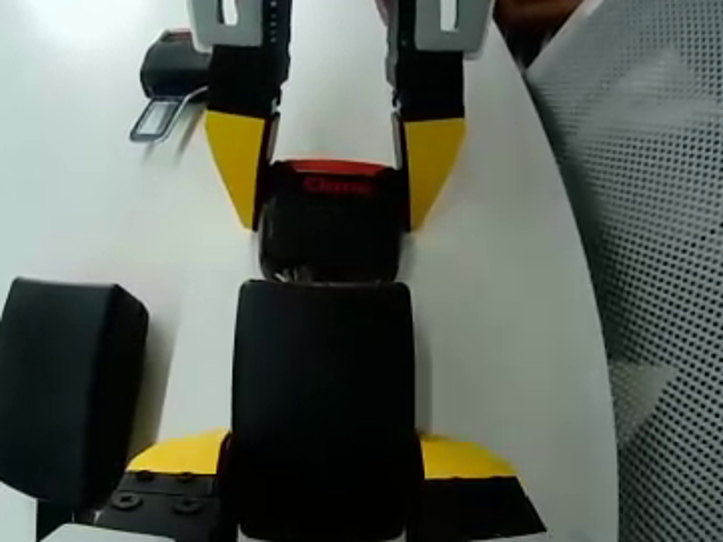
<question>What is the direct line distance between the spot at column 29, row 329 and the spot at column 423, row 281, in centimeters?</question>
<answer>13.5 cm</answer>
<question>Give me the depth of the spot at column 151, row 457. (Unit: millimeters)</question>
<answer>84 mm</answer>
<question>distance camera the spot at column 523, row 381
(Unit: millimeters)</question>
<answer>138 mm</answer>
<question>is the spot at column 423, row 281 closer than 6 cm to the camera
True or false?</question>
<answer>false</answer>
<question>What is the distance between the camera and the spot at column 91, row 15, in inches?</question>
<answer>9.5 in</answer>
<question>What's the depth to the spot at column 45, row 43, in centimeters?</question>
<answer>22.2 cm</answer>
